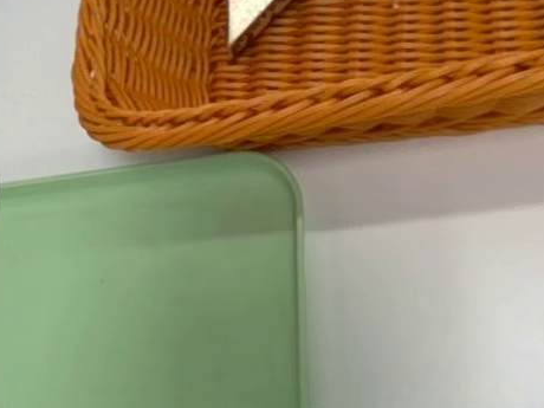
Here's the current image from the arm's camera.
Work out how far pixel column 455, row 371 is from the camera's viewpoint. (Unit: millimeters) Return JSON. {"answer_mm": 327}
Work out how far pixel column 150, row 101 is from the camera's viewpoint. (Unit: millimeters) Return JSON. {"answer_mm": 357}
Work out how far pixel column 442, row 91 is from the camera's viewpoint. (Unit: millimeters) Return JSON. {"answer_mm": 285}
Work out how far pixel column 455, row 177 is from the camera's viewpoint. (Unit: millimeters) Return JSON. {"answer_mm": 366}
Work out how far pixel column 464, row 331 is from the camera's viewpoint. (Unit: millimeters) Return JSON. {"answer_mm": 333}
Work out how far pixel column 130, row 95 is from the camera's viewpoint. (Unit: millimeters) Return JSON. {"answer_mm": 343}
